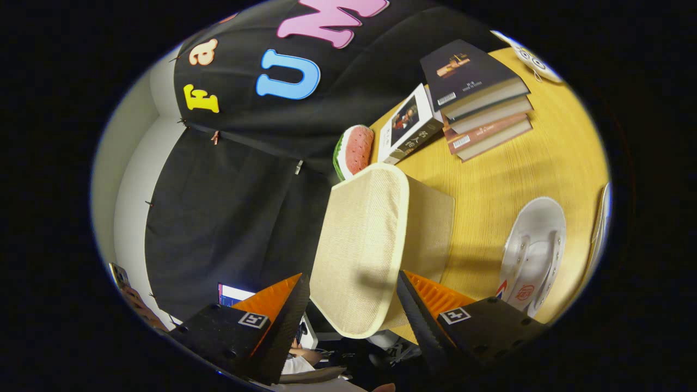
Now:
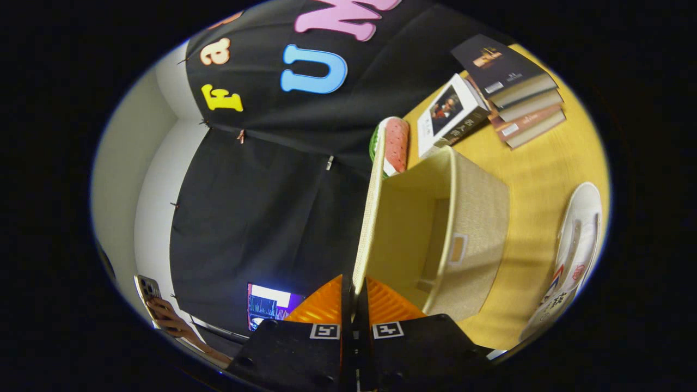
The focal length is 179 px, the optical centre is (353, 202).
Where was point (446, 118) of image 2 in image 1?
[403, 129]
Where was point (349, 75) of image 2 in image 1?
[322, 82]
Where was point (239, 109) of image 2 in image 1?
[216, 110]
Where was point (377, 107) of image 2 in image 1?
[346, 114]
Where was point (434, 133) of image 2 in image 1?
[392, 143]
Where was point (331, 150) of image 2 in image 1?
[301, 155]
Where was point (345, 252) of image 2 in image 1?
[311, 255]
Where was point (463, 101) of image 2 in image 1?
[420, 112]
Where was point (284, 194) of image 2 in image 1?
[253, 197]
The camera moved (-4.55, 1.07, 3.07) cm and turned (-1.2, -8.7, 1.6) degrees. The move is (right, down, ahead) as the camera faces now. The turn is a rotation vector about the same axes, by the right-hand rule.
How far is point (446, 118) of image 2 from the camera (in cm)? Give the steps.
Same point in image 1: (403, 129)
Lens distortion: too large to triangulate
Depth ~ 34.7 cm
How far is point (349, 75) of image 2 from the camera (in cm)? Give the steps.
Same point in image 1: (322, 82)
Lens distortion: too large to triangulate
Depth ~ 54.4 cm
